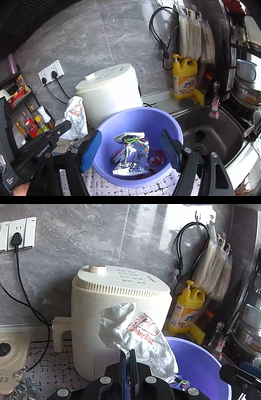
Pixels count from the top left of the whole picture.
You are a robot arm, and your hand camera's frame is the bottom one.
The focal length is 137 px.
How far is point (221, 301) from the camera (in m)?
0.57
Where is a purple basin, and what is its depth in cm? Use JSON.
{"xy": [204, 368], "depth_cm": 24.6}
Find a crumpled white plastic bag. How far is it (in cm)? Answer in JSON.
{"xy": [137, 337], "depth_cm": 12.9}
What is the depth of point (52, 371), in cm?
31.9
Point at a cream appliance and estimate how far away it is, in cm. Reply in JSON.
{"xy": [91, 321], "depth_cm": 22.5}
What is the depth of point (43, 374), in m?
0.30
